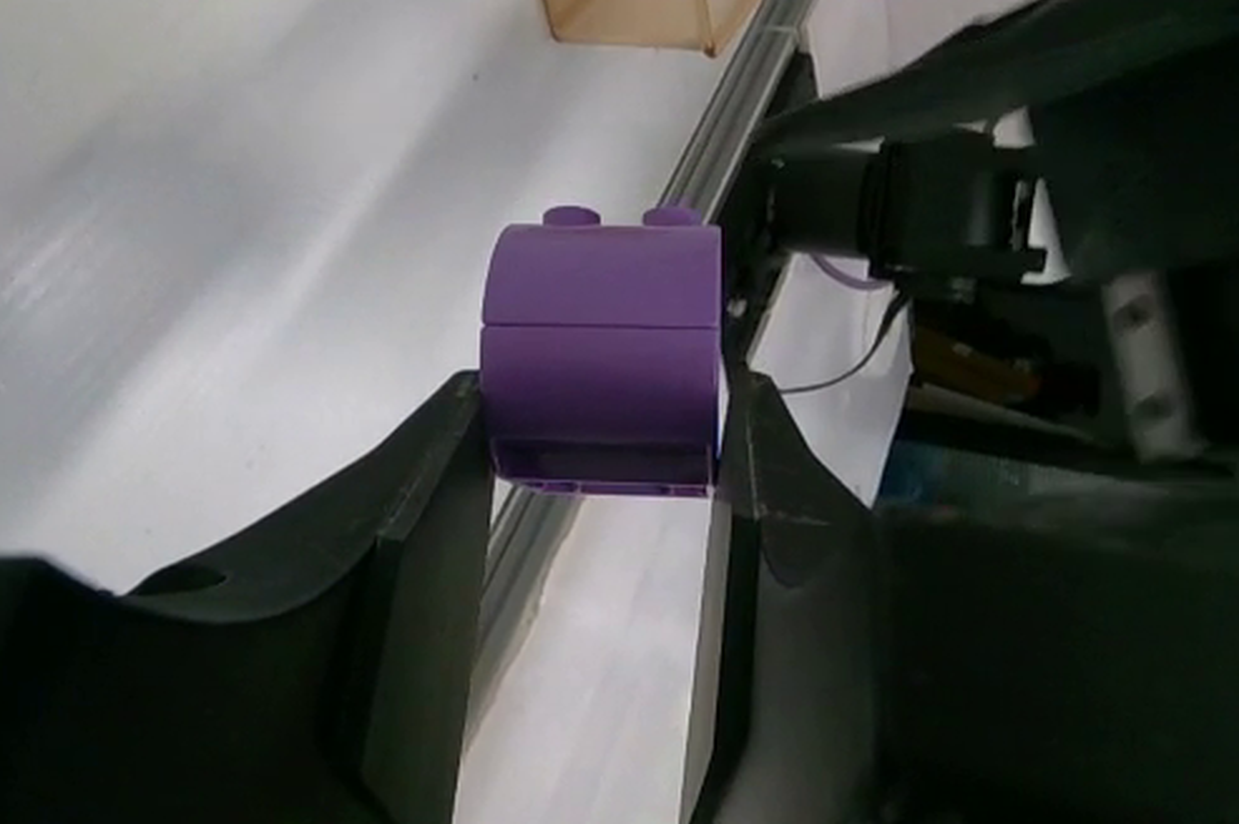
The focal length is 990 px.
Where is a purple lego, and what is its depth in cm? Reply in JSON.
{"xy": [604, 370], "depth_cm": 13.1}
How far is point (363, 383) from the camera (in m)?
0.29
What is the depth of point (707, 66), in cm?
50.0
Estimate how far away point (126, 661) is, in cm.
3.3
